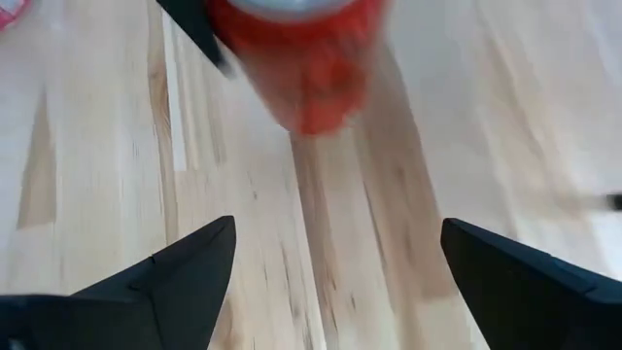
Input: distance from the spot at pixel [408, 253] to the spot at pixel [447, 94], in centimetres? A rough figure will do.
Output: 11 cm
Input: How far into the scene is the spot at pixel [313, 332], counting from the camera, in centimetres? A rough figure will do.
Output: 20 cm
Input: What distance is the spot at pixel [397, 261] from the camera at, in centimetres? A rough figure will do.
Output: 20 cm
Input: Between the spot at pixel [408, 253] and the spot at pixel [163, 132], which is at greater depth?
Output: The spot at pixel [163, 132]
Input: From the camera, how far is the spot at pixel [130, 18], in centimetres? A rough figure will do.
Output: 26 cm
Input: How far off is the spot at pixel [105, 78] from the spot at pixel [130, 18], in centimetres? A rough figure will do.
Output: 6 cm
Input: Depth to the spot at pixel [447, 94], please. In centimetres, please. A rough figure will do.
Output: 22 cm
